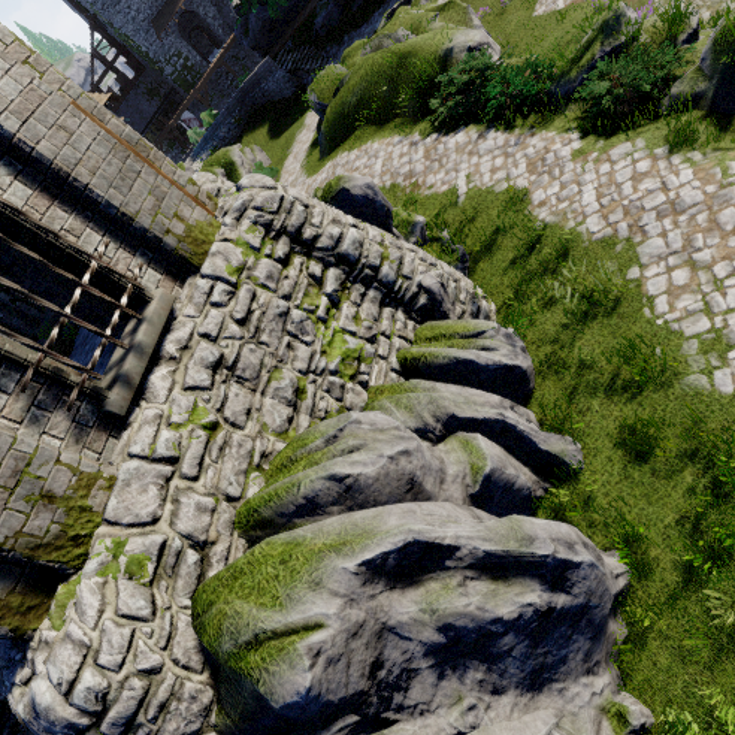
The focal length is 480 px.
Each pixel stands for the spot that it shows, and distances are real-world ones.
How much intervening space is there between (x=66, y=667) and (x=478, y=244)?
10.2 metres

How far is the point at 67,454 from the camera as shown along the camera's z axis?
4494mm

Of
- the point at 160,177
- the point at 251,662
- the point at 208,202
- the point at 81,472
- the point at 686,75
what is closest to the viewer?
the point at 251,662

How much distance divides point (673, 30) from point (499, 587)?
1217cm

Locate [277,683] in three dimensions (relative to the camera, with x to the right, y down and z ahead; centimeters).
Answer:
(-71, 248, 360)

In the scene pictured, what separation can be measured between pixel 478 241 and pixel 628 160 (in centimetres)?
322

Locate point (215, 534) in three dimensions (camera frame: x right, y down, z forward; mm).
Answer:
(-1557, 1724, 4827)

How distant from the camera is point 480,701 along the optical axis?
4.41 meters

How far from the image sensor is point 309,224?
24.6 ft

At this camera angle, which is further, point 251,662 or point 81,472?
point 81,472

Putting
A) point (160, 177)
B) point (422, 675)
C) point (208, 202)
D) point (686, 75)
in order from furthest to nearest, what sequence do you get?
point (686, 75), point (208, 202), point (160, 177), point (422, 675)

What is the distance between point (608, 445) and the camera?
685 centimetres

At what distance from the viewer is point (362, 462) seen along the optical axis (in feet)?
17.1

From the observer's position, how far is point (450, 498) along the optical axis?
5836mm

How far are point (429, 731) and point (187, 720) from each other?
84.2 inches

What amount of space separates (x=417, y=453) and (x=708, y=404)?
13.3 ft

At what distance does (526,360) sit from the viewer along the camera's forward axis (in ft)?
25.8

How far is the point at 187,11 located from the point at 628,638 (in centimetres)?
6016

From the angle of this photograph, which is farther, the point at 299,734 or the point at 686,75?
the point at 686,75

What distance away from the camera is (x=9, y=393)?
450 centimetres

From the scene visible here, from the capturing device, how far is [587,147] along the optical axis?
10496 millimetres

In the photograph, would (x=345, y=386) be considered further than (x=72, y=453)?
Yes

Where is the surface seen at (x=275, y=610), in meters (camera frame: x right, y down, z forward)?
(-0.75, 2.00, 3.81)
